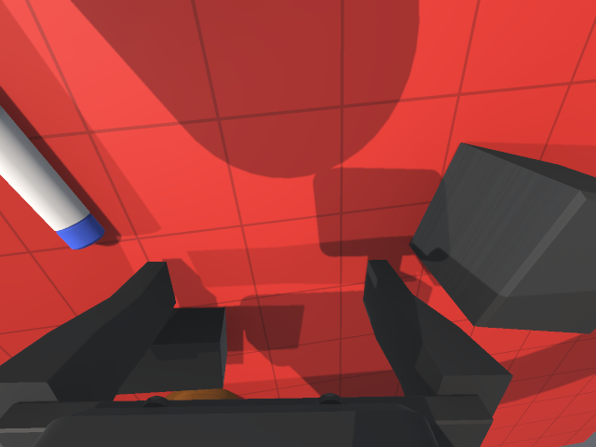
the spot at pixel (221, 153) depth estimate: 9 cm
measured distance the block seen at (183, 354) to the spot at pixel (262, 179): 8 cm
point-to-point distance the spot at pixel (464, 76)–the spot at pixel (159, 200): 11 cm
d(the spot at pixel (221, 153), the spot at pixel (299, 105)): 3 cm
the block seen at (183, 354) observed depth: 11 cm
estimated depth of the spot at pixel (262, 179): 10 cm
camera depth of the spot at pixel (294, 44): 8 cm
